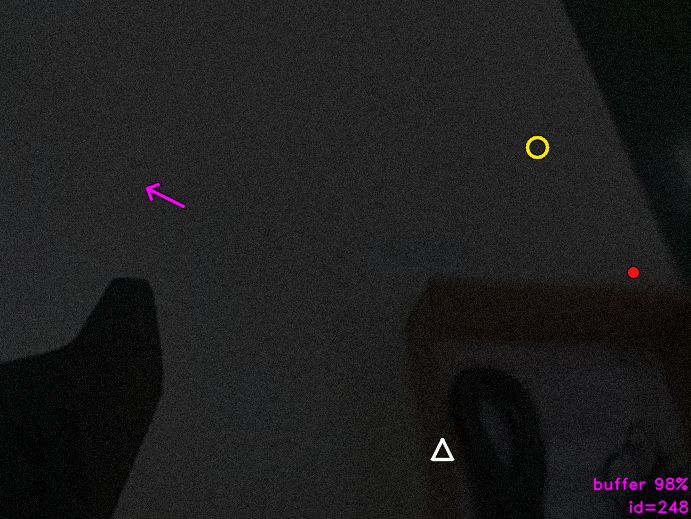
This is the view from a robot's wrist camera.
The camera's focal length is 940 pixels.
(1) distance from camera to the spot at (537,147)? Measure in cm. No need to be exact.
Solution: The camera is separated from the spot at (537,147) by 61 cm.
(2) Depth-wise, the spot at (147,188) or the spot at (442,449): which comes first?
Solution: For the spot at (147,188) versus the spot at (442,449), closer to the camera is the spot at (442,449).
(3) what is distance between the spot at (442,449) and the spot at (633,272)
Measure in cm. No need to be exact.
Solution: The distance from the spot at (442,449) to the spot at (633,272) is 18 cm.
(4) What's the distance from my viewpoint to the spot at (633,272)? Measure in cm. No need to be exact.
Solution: The camera sees the spot at (633,272) at a depth of 56 cm.
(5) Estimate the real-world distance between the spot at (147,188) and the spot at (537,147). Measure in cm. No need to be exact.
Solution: Measured point to point, the spot at (147,188) and the spot at (537,147) are 25 cm apart.
